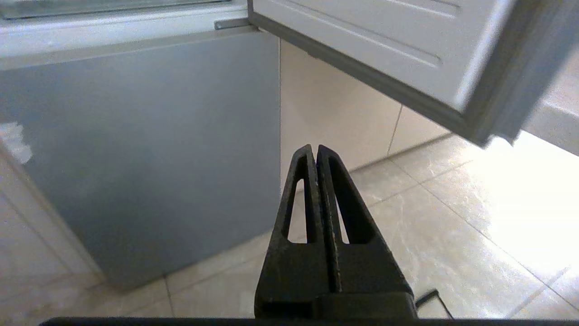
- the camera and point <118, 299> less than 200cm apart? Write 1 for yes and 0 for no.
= 1
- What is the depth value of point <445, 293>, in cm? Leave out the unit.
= 102.1
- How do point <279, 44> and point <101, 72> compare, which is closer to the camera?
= point <101, 72>
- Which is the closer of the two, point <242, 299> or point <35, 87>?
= point <35, 87>
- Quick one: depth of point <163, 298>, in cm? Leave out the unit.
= 102.0
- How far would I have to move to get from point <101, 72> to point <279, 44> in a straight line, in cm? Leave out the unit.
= 43.5
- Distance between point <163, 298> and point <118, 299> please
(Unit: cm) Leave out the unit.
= 15.9
